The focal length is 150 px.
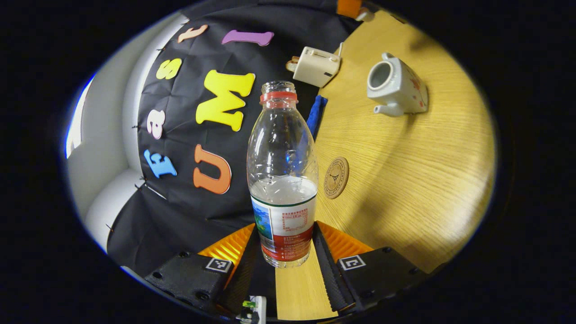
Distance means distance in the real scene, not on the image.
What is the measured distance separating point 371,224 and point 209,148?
0.759 m

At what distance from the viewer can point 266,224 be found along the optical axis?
0.349 feet

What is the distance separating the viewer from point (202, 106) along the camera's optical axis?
0.592m

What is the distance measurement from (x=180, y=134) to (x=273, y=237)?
0.868m

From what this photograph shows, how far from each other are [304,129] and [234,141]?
61.9cm

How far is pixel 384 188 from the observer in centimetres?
12.4

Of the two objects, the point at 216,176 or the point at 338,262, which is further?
the point at 216,176

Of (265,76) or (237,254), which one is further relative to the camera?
(265,76)

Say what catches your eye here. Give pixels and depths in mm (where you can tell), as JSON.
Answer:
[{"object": "water bottle", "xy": [282, 180]}, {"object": "round cork-coloured coaster", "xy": [336, 177]}, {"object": "folded blue cloth", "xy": [317, 114]}, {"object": "white toaster", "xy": [314, 65], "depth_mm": 364}, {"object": "wooden tabletop", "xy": [405, 180]}, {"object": "teapot", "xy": [395, 87], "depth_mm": 69}]

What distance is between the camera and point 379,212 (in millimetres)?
118

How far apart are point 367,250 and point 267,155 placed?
10.7 centimetres

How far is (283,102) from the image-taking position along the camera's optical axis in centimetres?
9.7

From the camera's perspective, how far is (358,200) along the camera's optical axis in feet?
0.525

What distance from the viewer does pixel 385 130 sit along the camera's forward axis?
0.462 feet

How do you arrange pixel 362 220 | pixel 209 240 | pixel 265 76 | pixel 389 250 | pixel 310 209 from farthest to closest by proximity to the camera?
pixel 209 240, pixel 265 76, pixel 362 220, pixel 310 209, pixel 389 250

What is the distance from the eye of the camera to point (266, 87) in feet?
0.315

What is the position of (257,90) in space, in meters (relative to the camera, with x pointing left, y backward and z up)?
(0.134, -0.561, 0.383)

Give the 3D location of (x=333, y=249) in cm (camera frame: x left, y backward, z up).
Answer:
(-3.4, -8.4, -7.1)
